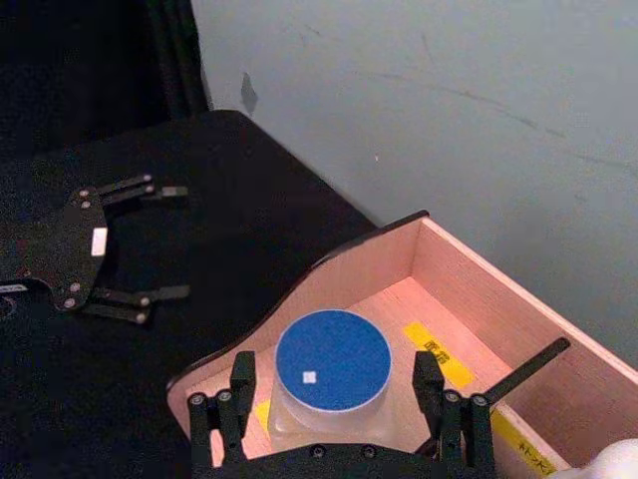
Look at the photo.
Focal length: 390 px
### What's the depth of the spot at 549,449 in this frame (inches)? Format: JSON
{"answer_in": 6.3}

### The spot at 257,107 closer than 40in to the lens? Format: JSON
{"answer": true}

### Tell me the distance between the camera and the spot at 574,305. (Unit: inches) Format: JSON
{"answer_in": 11.5}

